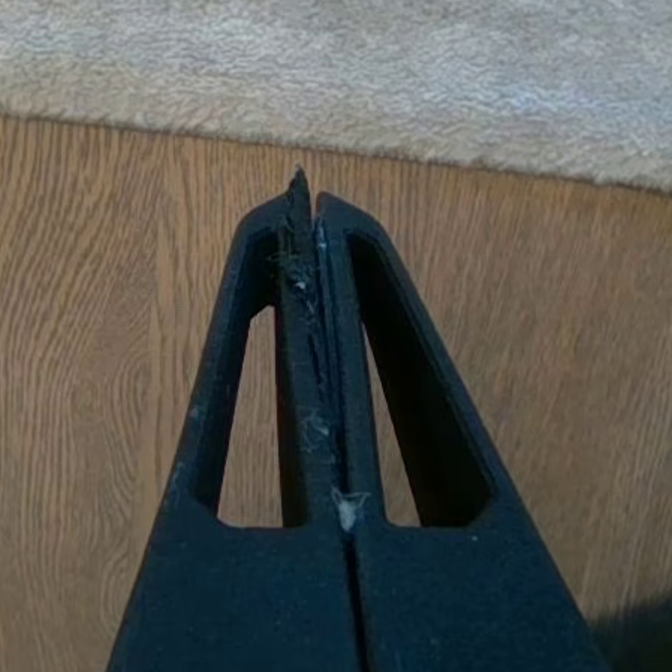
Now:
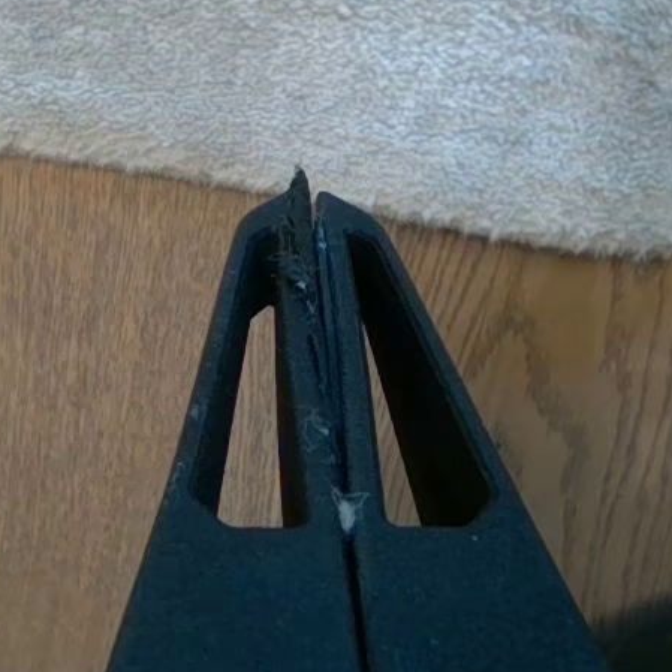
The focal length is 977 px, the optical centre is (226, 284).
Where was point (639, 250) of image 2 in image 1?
out of view
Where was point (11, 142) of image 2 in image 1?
[482, 154]
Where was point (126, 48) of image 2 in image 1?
[617, 57]
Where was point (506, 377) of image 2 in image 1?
out of view
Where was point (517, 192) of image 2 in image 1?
out of view
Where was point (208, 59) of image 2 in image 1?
out of view
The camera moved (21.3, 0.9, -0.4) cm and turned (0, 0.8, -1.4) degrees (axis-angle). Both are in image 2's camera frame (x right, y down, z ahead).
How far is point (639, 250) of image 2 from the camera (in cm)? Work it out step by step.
Same point in image 1: out of view, so can't triangulate
Depth by eye ≈ 44.0 cm
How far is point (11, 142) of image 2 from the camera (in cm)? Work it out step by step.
Same point in image 1: (482, 154)
Lens distortion: small
With the camera's turn undone = (482, 154) rotated by (0, -0.8, 1.4) degrees = (471, 161)
Disparity in x = 471 - 11 = 460 px
Pixels from centre = 471 - 226 = 245 px
Depth = (focal length × move right - pixels from centre × move ahead) / disparity = (977 × 21.3 - 245 × (-0.4)) / 460 = (20810.1 - (-98)) / 460 = 20908.1 / 460 = 45.5 cm
